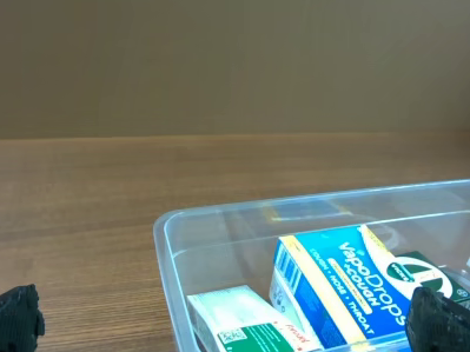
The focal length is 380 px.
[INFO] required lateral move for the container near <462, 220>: right
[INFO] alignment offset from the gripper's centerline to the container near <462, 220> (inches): right: 8.6 / down: 4.9
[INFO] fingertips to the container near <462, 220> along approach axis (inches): 8.9
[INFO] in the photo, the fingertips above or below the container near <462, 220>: below
